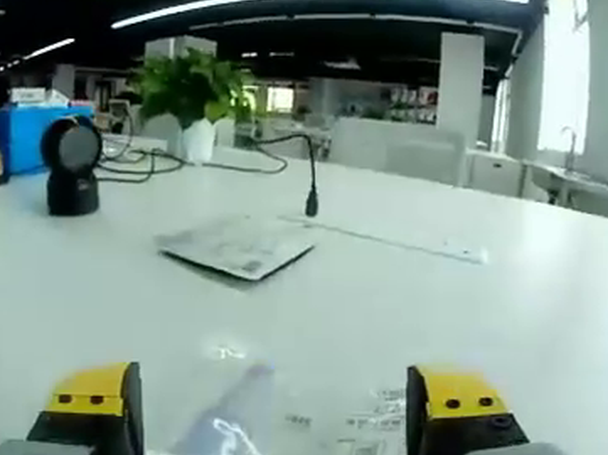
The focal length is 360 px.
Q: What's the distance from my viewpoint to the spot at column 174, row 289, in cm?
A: 28.9
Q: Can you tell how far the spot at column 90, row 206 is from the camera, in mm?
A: 432
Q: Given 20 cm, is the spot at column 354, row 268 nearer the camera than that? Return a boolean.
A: false
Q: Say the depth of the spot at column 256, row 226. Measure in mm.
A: 430
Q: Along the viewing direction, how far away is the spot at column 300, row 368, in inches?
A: 8.4
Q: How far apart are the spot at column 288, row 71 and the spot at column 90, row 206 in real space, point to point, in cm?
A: 524.0
